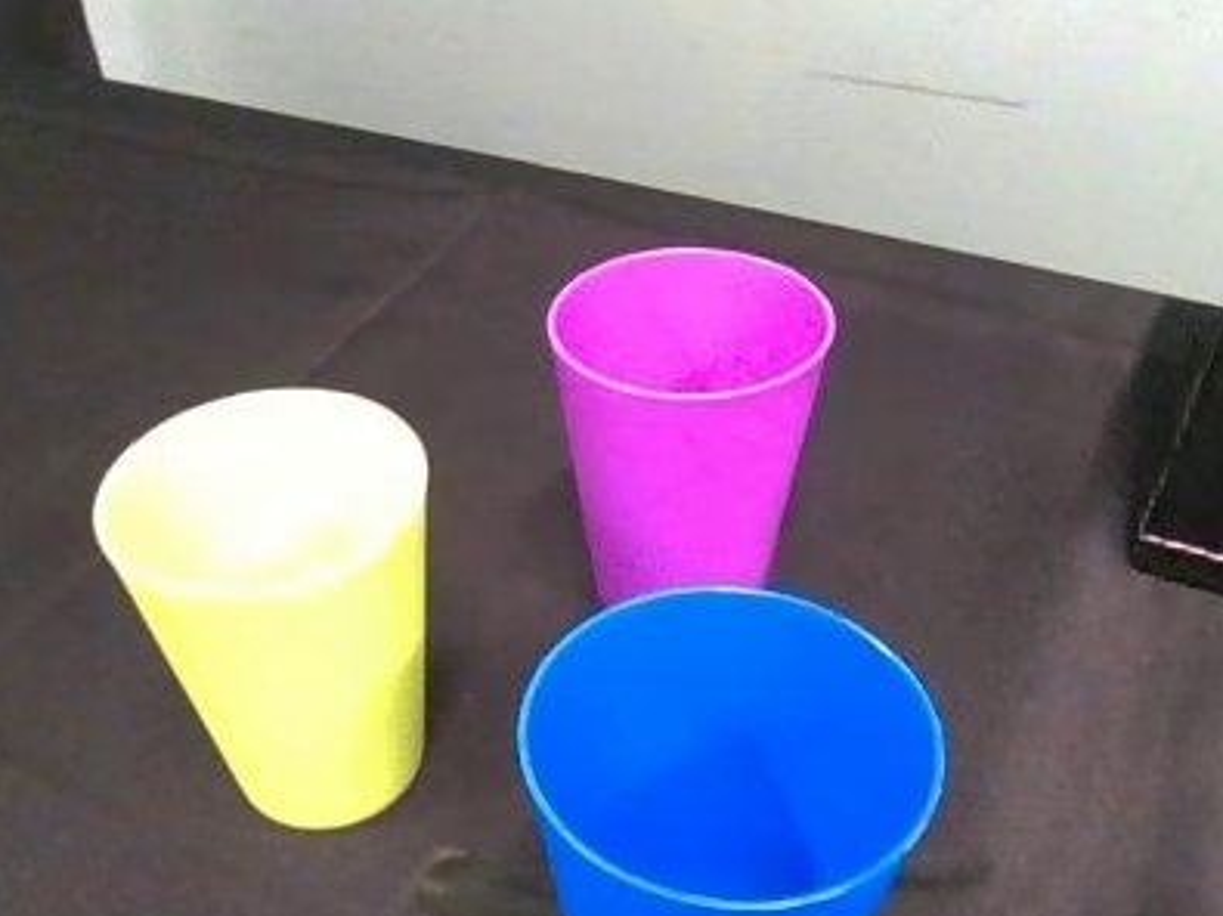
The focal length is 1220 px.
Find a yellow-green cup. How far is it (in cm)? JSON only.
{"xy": [261, 521], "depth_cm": 26.7}
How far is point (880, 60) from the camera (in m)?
0.67
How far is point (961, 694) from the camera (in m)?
0.30
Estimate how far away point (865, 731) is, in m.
0.21
